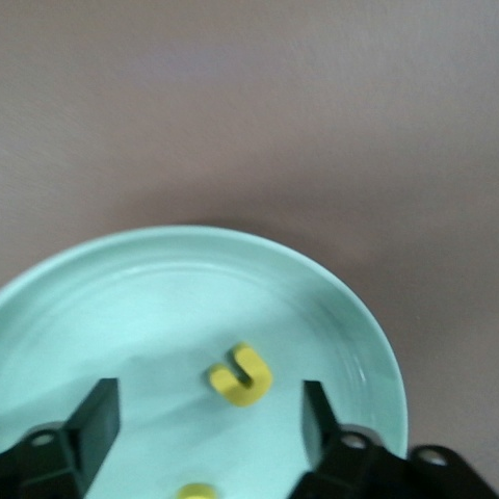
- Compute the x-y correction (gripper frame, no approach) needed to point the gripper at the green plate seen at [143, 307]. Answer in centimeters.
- The in-plane displacement from the gripper axis to the green plate seen at [143, 307] amounts to 3.0 centimeters left and 3.5 centimeters up.
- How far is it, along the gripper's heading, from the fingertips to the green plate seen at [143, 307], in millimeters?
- About 12 millimeters along the axis.
